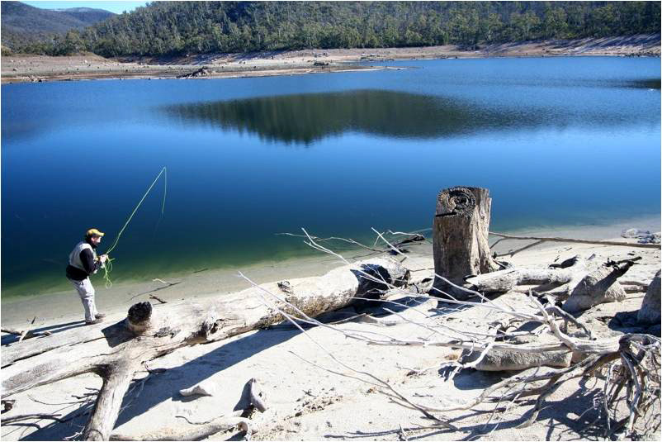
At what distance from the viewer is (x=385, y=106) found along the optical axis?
2928 centimetres

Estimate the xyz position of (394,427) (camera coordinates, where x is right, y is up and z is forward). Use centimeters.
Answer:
(45, -144, 338)

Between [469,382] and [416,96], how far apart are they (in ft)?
104

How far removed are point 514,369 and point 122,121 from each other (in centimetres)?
2852

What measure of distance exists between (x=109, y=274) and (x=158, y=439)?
20.1ft

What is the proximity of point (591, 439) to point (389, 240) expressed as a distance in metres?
6.74

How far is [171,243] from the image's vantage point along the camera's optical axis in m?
10.5

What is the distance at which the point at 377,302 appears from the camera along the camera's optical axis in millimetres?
5910

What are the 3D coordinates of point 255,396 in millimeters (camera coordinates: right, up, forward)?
(-619, -1434, 3953)

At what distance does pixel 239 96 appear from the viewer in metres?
39.1

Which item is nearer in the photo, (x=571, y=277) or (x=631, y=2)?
(x=571, y=277)

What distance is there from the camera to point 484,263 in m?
5.71

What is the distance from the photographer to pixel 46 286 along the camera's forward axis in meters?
8.65

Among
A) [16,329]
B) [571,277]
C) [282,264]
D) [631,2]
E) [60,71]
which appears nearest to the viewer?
[571,277]

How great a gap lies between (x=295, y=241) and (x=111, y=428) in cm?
703

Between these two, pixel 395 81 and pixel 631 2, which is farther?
pixel 631 2

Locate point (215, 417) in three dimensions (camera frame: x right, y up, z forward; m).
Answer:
(-0.95, -1.61, 3.96)

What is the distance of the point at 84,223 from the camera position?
39.2ft

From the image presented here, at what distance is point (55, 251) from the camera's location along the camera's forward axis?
10.2 meters

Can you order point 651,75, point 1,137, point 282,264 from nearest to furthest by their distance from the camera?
point 282,264
point 1,137
point 651,75

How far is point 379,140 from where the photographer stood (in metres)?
20.6

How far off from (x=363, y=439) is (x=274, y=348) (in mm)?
1883

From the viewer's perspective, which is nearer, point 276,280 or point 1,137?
point 276,280
